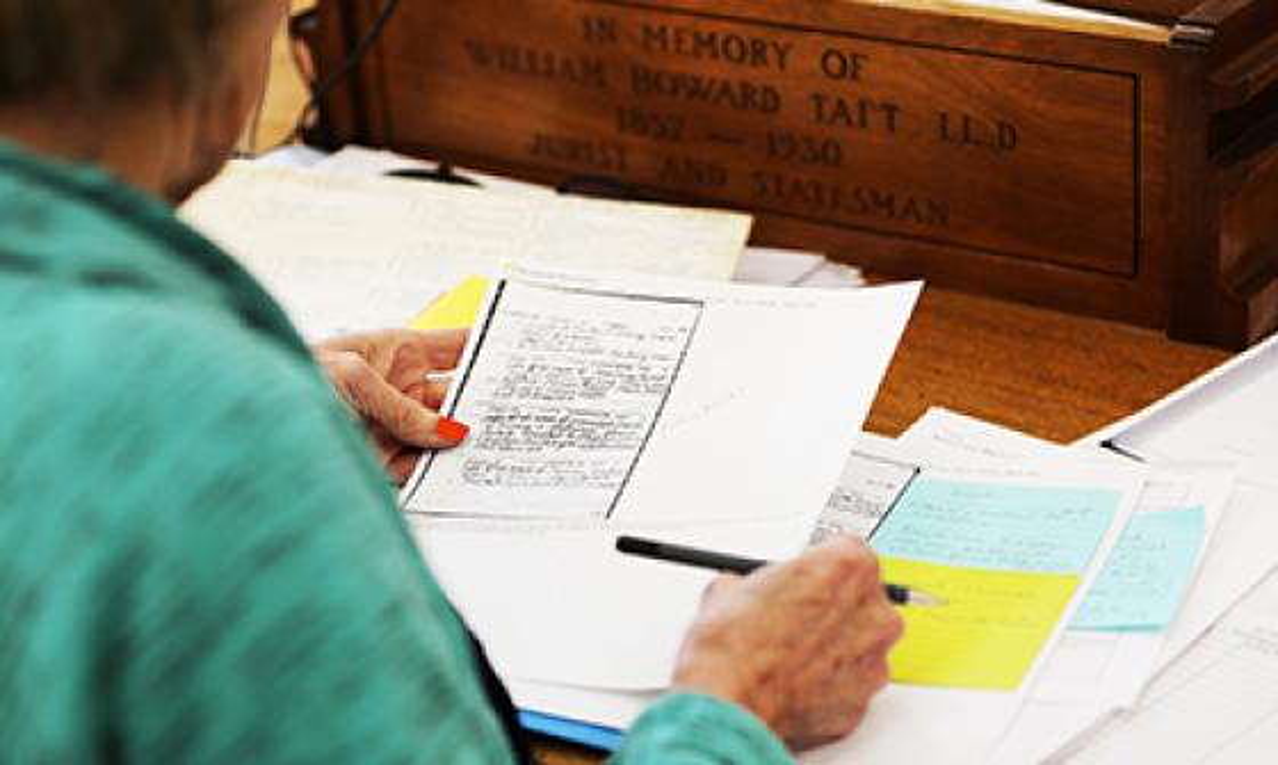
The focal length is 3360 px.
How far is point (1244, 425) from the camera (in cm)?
146.9
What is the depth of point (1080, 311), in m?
1.616
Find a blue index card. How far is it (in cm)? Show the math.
Position in the image: (998, 526)
Edges: (879, 528), (1112, 521)
Apparent size = sqrt((1112 - 879)^2 + (528 - 521)^2) = 233 px
Real size: about 9.6 cm
Distance from the camera = focal length * real size / apparent size = 3360 * 9.6 / 233 = 138.4 cm
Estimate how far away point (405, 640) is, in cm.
95.5
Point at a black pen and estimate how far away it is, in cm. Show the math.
Position in the image: (742, 565)
Edges: (617, 542), (943, 601)
Apparent size = sqrt((943 - 617)^2 + (601 - 542)^2) = 331 px
Real size: about 13.4 cm
Distance from the camera = focal length * real size / apparent size = 3360 * 13.4 / 331 = 136.0 cm
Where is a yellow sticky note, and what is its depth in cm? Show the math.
Position in the image: (975, 624)
Edges: (893, 649), (1069, 601)
Apparent size = sqrt((1069 - 893)^2 + (649 - 601)^2) = 182 px
Real size: about 7.2 cm
Distance from the camera = focal length * real size / apparent size = 3360 * 7.2 / 182 = 132.9 cm
